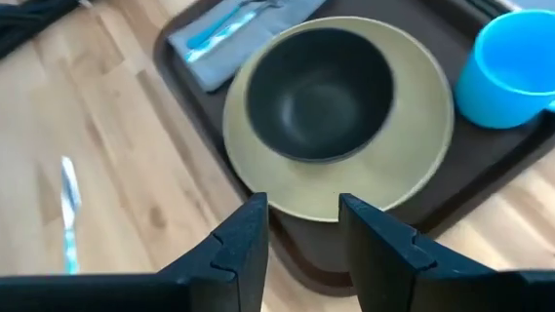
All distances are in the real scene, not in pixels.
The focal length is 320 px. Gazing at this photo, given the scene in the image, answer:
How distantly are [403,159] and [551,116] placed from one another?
15.4 centimetres

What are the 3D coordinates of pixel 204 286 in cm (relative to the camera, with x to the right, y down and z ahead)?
(-1.0, 1.7, 4.2)

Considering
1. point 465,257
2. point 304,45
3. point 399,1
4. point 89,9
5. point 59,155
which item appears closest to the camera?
point 465,257

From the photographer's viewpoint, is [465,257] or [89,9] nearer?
[465,257]

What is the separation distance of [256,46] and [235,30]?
0.044 m

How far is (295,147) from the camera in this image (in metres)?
0.347

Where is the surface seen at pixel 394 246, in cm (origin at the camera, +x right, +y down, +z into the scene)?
(2.5, 1.9, 6.8)

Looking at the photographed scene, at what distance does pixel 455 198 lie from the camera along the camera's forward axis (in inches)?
12.79

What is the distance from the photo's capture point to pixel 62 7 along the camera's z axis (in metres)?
0.567

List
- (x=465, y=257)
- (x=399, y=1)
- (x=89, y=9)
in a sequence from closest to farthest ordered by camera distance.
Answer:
(x=465, y=257) → (x=399, y=1) → (x=89, y=9)

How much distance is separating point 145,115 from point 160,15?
0.184 meters

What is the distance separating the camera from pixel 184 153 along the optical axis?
1.394 feet

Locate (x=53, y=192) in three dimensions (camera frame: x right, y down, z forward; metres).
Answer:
(-0.324, 0.053, 0.456)

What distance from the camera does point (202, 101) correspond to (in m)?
0.438

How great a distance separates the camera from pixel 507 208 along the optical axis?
0.316 metres

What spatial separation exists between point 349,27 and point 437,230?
25.4cm

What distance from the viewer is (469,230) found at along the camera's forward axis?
1.043ft

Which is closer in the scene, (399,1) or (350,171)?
(350,171)

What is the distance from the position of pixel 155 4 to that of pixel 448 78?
0.469 meters

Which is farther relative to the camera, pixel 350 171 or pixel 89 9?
pixel 89 9

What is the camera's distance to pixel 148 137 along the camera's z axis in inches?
17.60

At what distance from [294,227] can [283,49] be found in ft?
0.644

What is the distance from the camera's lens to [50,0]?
567 mm
